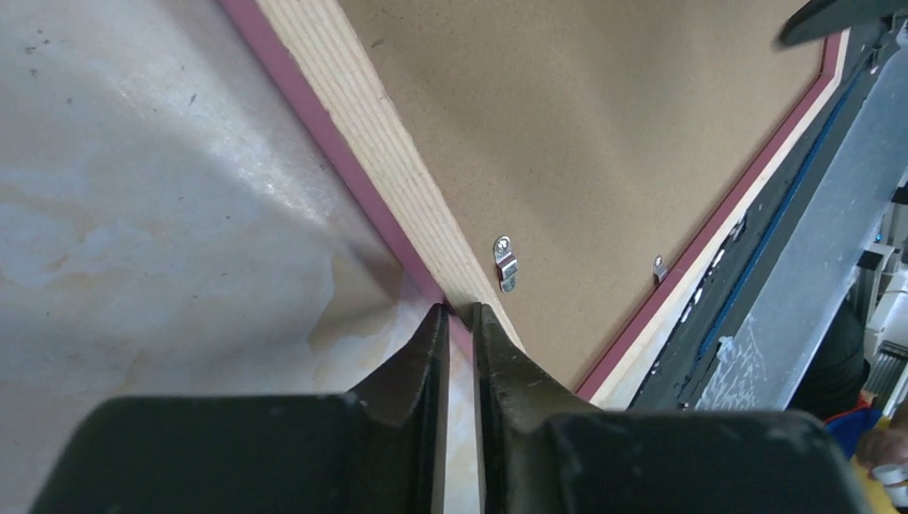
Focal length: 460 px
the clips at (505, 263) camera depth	6.8 inches
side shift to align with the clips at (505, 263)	right: 0.6 inches
